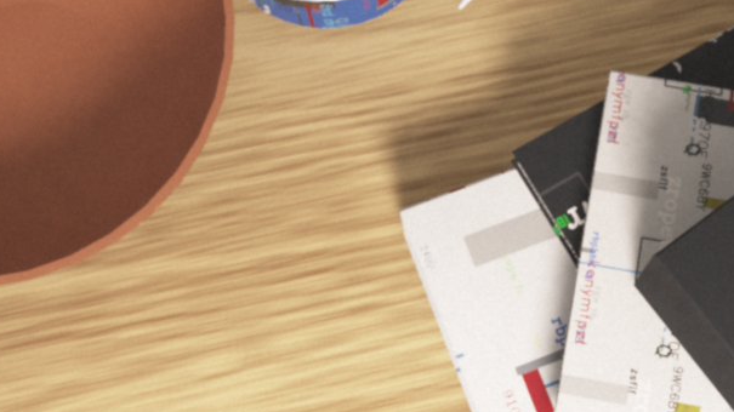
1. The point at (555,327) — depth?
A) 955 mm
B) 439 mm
B) 439 mm
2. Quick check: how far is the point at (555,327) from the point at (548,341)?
5 mm
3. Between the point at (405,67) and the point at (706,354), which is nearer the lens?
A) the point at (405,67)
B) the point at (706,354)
B) the point at (706,354)
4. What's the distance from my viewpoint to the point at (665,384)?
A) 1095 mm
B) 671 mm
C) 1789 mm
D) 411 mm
D) 411 mm
